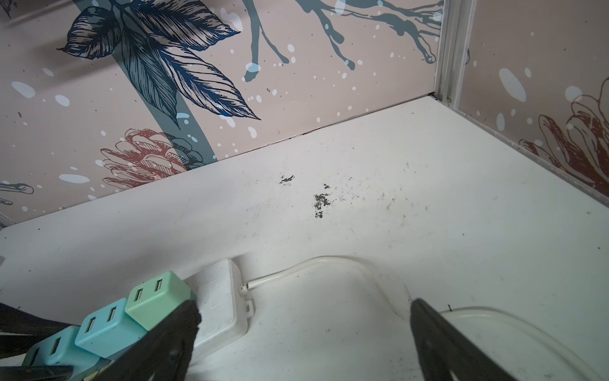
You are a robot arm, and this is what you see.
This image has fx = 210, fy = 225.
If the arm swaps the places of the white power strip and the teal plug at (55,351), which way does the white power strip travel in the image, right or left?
Left.
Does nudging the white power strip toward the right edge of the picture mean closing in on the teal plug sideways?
No.
